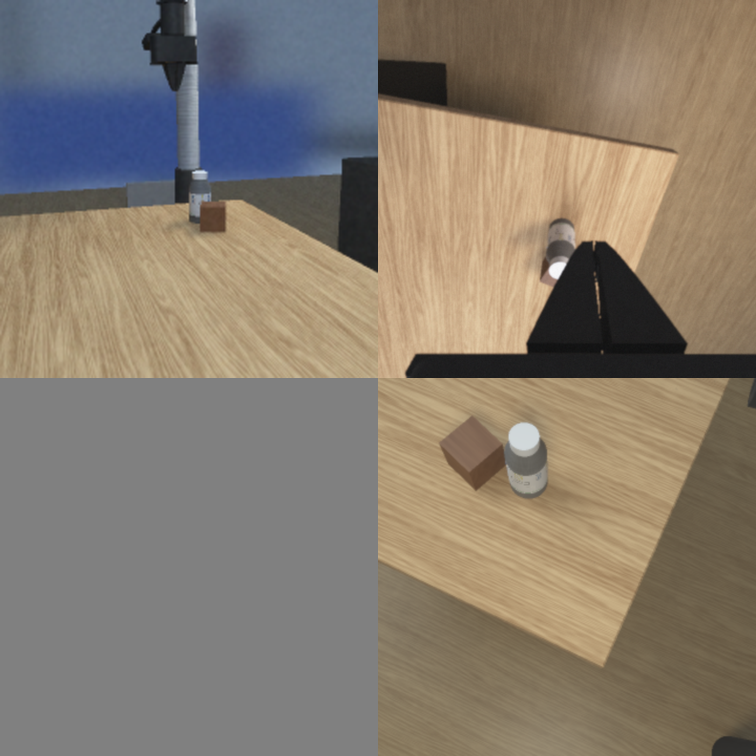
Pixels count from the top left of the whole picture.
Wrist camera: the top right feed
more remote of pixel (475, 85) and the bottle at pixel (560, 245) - Pixel (475, 85).
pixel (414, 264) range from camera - 0.475 metres.
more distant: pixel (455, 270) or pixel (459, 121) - Pixel (455, 270).
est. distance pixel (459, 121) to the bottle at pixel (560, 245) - 0.227 metres.
